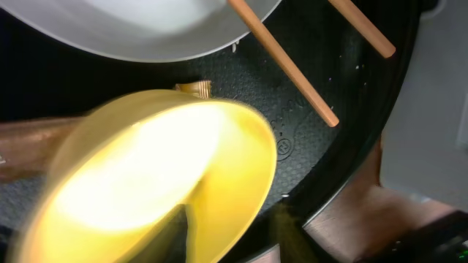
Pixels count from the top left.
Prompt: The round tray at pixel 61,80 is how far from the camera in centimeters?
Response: 13.2 cm

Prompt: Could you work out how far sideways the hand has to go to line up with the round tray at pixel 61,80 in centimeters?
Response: 9.7 cm left

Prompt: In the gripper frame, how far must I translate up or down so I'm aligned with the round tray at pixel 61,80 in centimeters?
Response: 4.0 cm up

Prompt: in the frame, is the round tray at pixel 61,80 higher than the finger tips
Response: yes

